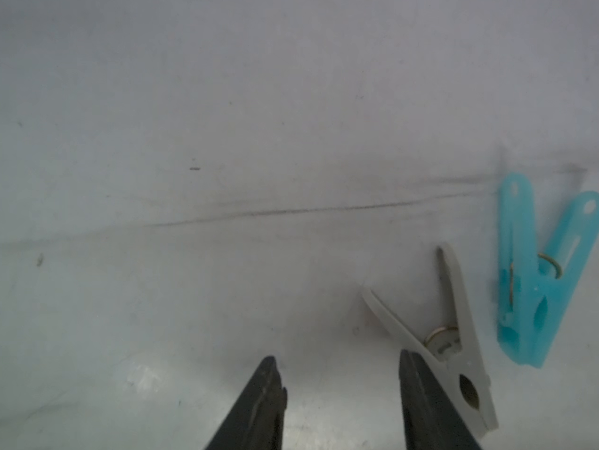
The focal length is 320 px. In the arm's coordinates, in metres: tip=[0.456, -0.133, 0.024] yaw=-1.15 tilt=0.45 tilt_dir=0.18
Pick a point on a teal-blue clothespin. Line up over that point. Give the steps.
Teal-blue clothespin: at (541, 276)
Going straight down, the gripper lands at: (326, 343)
Error right in the image ≈ 0.075 m
Error up in the image ≈ 0.020 m
Image right, in the arm's axes = (cos(yaw), sin(yaw)) = (cos(-1.15), sin(-1.15)) = (0.408, -0.913)
Image up, in the arm's axes = (-sin(yaw), cos(yaw)) = (0.913, 0.408)
Move = error right × image right + error up × image up = 0.075 × (0.408, -0.913) + 0.020 × (0.913, 0.408) = (0.049, -0.060) m
Target = tip + move = (0.456, -0.133) + (0.049, -0.060) = (0.505, -0.193) m
Length of the move = √(0.049² + (-0.060)²) = 0.077 m
Already lined up (within 0.02 m)? 0.077 ≥ 0.02, so no
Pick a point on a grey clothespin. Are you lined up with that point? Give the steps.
Grey clothespin: at (448, 345)
Going straight down, the gripper lands at: (326, 343)
Error right in the image ≈ 0.042 m
Error up in the image ≈ -0.001 m
Image right, in the arm's axes = (cos(yaw), sin(yaw)) = (cos(-1.15), sin(-1.15)) = (0.408, -0.913)
Image up, in the arm's axes = (-sin(yaw), cos(yaw)) = (0.913, 0.408)
Move = error right × image right + error up × image up = 0.042 × (0.408, -0.913) + (-0.001) × (0.913, 0.408) = (0.016, -0.039) m
Target = tip + move = (0.456, -0.133) + (0.016, -0.039) = (0.472, -0.172) m
Length of the move = √(0.016² + (-0.039)²) = 0.042 m
Lined up (within 0.02 m)? 0.042 ≥ 0.02, so no
